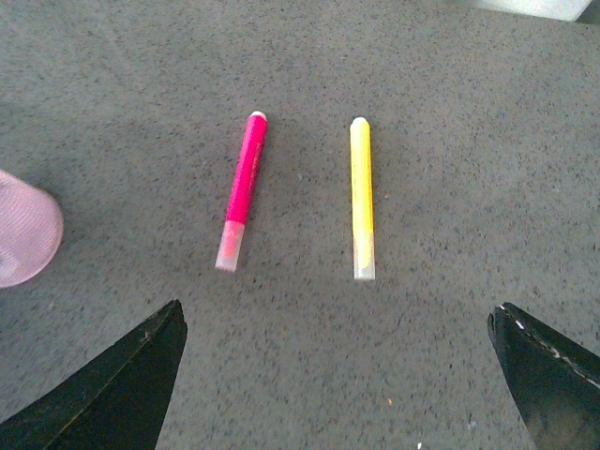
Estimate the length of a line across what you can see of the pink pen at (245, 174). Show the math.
Physical size ≈ 13.5 cm
Edge pixels: (224, 269), (260, 111)
Size in pixels = √((260 − 224)² + (269 − 111)²) = 162 px
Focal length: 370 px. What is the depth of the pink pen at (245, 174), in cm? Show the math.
Distance from the camera = focal length × physical size ÷ size in pixels = 370 × 13.5 ÷ 162 = 30.8 cm
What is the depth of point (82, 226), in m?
0.30
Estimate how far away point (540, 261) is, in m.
0.28
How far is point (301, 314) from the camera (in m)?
0.27
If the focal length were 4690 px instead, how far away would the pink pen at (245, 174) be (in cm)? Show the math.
Distance from the camera = focal length × physical size ÷ size in pixels = 4690 × 13.5 ÷ 162 = 390.8 cm
